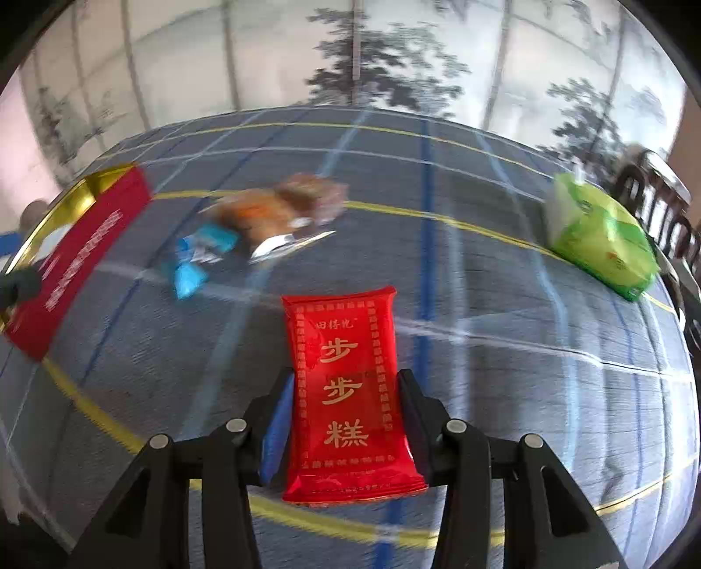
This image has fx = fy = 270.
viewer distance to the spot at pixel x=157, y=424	0.109 meters
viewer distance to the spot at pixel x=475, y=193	0.239 meters
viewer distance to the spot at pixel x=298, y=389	0.110 meters
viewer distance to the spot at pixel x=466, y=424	0.073 meters
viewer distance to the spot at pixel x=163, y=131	0.430 meters
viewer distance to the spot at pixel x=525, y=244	0.197 meters
